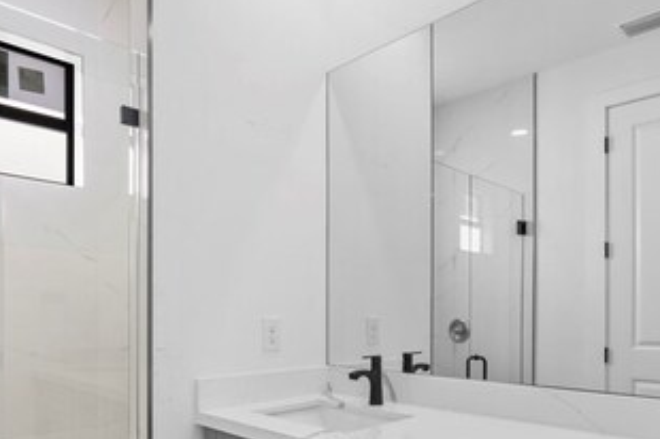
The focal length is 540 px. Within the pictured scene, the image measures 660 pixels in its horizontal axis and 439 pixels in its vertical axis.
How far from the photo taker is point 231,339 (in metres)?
1.86

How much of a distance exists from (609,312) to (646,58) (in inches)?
26.0

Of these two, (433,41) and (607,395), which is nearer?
(607,395)

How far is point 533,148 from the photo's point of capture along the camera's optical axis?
1.62 metres

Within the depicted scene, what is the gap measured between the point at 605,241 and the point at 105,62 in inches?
62.8

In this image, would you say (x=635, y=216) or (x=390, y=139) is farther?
(x=390, y=139)

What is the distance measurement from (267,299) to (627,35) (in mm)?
1374

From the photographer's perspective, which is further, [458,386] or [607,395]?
[458,386]

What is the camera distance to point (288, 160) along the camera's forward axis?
215 centimetres

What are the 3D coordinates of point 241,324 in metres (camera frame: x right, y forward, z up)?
(-0.31, 1.90, -0.39)

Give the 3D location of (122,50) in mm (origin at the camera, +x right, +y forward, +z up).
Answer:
(-650, 1850, 511)

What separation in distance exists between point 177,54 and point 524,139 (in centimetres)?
114

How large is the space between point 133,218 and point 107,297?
26 centimetres

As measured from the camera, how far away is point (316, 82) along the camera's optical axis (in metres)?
2.31

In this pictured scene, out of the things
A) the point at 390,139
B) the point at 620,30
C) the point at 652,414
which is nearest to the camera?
the point at 652,414

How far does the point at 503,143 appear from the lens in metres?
1.72

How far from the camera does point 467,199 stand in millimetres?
1811

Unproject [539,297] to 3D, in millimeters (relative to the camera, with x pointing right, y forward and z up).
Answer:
(618, 1544, -237)

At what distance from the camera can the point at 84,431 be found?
1668mm

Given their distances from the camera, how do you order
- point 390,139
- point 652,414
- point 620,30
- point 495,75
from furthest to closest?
point 390,139 > point 495,75 > point 620,30 > point 652,414

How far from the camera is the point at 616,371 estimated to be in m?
1.36

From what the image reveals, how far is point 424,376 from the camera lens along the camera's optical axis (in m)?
1.83

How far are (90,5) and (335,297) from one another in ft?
4.18
